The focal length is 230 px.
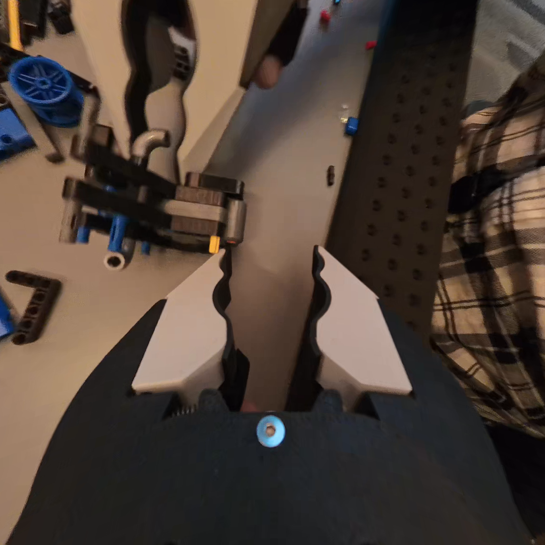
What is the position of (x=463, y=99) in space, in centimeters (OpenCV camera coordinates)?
(18.9, -17.1, 22.6)

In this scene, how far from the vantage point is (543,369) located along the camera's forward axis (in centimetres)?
16.1

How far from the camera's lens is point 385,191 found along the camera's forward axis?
0.19 meters

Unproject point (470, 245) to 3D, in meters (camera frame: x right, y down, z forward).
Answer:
(0.163, -0.022, 0.188)

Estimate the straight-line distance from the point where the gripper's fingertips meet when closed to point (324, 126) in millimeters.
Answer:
137

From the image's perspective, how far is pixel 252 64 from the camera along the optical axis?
96 millimetres

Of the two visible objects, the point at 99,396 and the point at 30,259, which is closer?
the point at 99,396

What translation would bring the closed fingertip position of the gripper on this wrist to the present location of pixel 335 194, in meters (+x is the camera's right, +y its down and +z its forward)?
(0.055, -0.053, 0.049)

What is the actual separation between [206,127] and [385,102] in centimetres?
17.9

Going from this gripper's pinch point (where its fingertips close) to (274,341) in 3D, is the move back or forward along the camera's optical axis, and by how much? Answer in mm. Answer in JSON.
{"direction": "forward", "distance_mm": 20}

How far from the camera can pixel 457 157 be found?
0.736 ft

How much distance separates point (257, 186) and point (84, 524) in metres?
0.18

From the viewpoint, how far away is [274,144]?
0.19 metres

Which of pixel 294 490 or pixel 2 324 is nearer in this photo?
pixel 294 490

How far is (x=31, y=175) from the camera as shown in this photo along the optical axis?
0.15m

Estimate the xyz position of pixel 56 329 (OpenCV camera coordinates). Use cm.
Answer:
(-13.3, 3.5, 14.1)

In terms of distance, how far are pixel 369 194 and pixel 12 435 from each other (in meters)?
0.28

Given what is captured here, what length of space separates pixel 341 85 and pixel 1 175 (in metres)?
0.27

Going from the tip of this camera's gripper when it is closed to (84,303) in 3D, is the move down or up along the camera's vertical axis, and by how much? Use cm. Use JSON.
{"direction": "down", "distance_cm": 3.5}

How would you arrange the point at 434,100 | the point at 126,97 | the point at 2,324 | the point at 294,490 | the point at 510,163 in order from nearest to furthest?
the point at 294,490 < the point at 126,97 < the point at 2,324 < the point at 510,163 < the point at 434,100

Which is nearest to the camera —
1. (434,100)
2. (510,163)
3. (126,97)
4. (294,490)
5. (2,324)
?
(294,490)

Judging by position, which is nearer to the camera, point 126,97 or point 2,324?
point 126,97

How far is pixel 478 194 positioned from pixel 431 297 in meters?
0.10

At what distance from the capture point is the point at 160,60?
129mm

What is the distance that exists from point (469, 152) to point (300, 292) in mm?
208

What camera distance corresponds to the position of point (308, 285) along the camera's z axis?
0.18 metres

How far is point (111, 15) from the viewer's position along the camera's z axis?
0.09m
